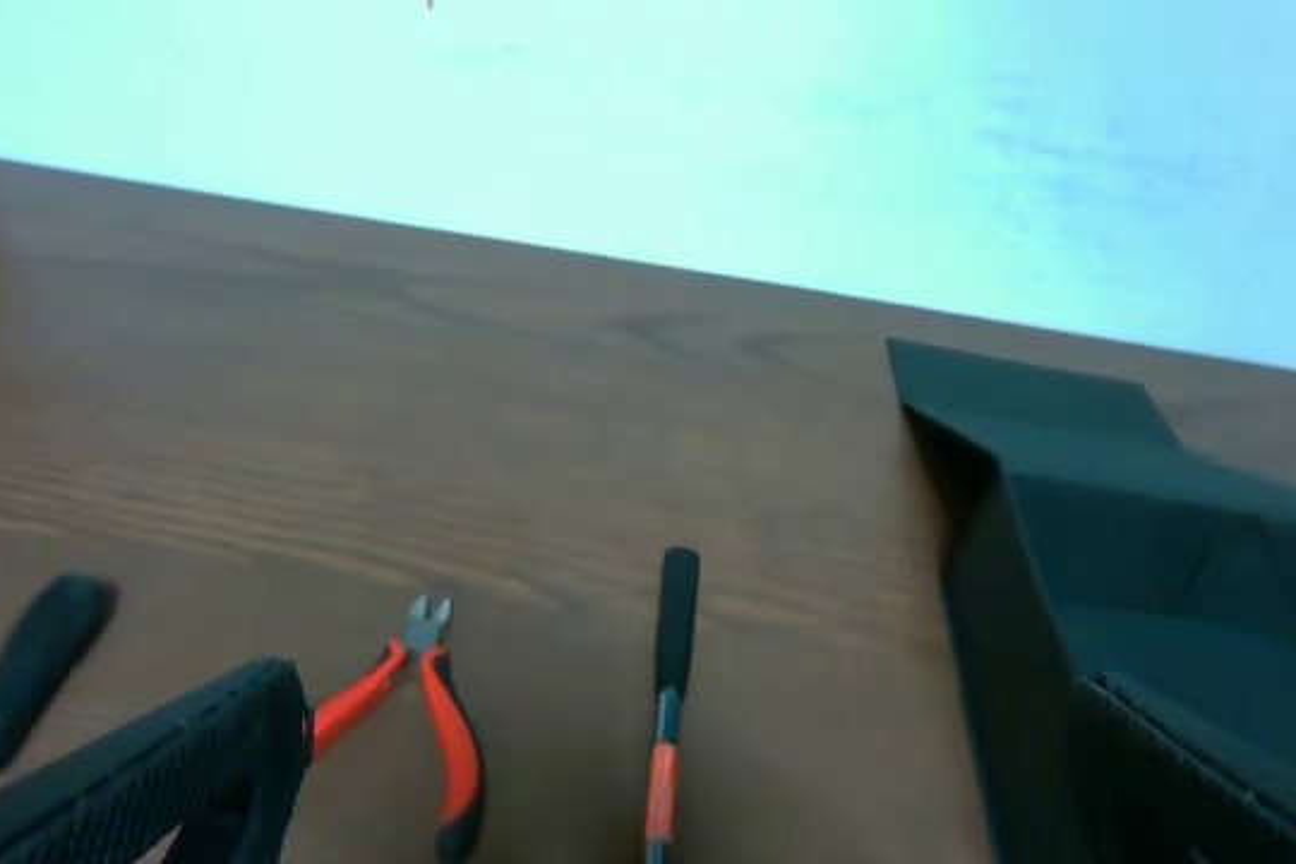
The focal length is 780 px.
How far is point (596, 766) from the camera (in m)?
0.296
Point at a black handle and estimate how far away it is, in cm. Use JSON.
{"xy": [68, 613], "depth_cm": 29.2}
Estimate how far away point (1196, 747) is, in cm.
7.3
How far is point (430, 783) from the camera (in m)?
0.281
